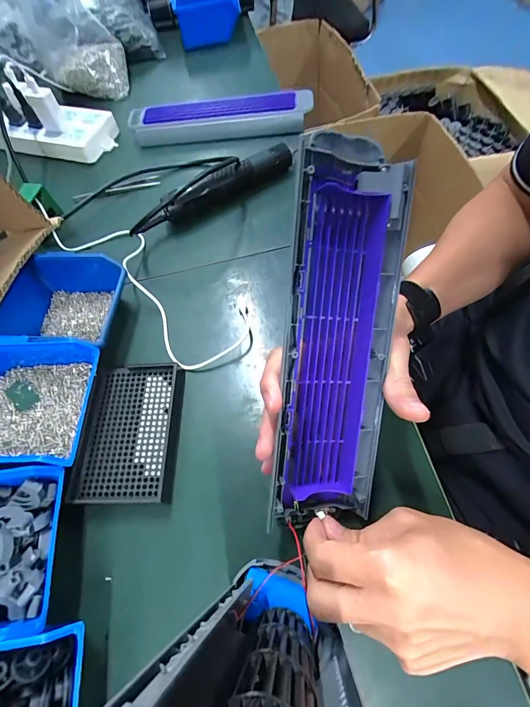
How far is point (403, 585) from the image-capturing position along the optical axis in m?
0.19

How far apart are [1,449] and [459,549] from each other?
0.39 m

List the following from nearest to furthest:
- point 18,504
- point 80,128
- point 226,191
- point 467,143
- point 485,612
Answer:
point 485,612
point 18,504
point 226,191
point 80,128
point 467,143

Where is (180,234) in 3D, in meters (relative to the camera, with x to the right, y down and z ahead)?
(-0.118, -0.167, 0.480)

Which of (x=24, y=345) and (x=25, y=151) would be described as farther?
(x=25, y=151)

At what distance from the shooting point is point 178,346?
15.37 inches

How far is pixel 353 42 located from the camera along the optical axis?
141.1 cm

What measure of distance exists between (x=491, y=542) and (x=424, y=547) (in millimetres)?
50

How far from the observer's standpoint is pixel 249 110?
0.57m

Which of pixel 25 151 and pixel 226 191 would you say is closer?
pixel 226 191

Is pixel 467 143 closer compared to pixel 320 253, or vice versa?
pixel 320 253

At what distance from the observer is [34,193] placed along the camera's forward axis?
1.541ft

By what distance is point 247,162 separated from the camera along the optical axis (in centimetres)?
49.0

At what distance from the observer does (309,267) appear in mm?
248

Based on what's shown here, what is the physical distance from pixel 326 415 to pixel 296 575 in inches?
5.22

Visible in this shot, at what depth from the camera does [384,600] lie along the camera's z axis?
7.76 inches

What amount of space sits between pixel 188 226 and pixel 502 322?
1.384 feet

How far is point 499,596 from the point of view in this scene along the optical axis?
0.643ft

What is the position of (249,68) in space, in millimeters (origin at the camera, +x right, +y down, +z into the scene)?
(-35, -627, 754)

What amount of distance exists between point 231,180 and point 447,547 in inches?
19.01

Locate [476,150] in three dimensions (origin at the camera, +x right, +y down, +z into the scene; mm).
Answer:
(821, -786, 1327)

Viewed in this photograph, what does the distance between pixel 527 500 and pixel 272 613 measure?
31.0 centimetres

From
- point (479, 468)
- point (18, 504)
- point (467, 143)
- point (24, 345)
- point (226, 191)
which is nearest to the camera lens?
point (18, 504)
